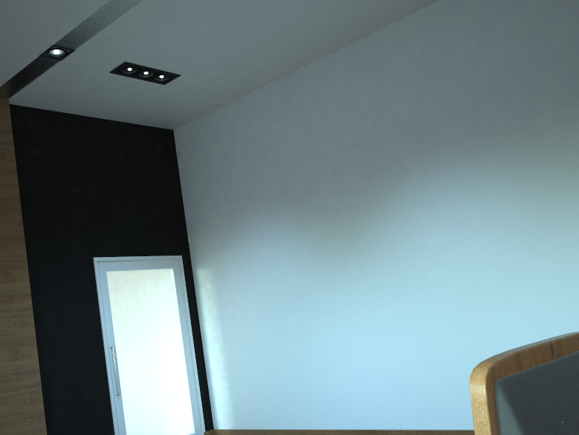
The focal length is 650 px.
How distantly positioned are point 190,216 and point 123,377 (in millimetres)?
2086

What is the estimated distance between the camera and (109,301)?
676 centimetres

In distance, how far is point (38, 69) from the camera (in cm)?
581

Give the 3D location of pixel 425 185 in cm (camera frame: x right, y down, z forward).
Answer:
(118, -28, 579)

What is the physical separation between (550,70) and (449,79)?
0.82 m

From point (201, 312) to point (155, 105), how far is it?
2.41 m

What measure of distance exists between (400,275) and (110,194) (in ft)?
10.7

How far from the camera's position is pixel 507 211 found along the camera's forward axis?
5306 millimetres

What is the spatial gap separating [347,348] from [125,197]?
2.97m

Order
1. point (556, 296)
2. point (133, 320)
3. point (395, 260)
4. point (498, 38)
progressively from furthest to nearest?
point (133, 320) → point (395, 260) → point (498, 38) → point (556, 296)

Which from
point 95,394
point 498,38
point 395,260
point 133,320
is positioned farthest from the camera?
point 133,320

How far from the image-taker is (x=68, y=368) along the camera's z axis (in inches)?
245

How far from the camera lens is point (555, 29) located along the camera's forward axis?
5137 mm

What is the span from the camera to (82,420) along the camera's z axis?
20.4ft

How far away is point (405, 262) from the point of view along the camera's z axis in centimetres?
588

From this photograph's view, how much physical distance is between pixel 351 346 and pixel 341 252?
2.97 ft

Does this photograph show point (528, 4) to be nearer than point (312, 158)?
Yes

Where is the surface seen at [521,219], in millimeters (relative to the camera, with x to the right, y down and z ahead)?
(1817, 23, 5232)

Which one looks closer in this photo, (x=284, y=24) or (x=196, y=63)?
(x=284, y=24)

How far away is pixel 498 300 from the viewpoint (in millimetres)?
5320

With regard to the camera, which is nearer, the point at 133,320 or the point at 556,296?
the point at 556,296

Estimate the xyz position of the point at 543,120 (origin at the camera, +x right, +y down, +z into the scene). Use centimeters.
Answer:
(193, -73, 517)

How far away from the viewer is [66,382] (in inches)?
243
